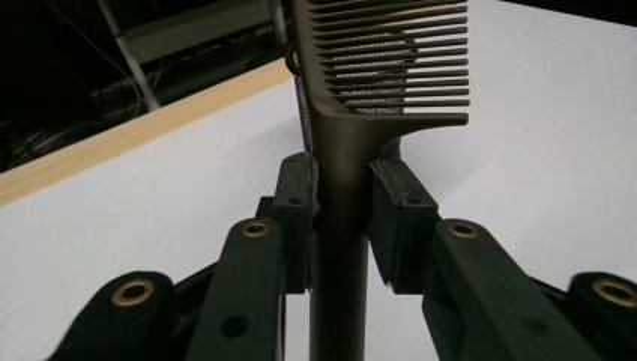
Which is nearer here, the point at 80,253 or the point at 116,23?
the point at 80,253

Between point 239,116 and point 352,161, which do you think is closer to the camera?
point 352,161

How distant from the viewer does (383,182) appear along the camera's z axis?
0.088 metres

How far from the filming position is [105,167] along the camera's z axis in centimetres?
31.4

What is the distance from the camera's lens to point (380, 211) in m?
0.089

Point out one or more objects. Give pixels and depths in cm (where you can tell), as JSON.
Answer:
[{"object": "mesh cup", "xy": [379, 56]}, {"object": "comb", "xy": [353, 136], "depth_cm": 9.5}]

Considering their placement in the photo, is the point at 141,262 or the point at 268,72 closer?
the point at 141,262

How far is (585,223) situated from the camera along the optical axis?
0.734 ft

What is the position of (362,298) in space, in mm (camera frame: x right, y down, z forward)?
(14, 39, 107)

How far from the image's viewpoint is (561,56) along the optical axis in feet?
1.267

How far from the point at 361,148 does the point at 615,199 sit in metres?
0.248

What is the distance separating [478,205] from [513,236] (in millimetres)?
32

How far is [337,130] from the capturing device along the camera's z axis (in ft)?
0.311

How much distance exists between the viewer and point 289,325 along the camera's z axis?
192 mm

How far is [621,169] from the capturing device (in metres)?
0.255

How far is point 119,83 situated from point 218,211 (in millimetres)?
1797

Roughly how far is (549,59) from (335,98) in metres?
0.411

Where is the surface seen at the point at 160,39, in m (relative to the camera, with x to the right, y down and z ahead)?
(-0.709, -0.629, 1.446)
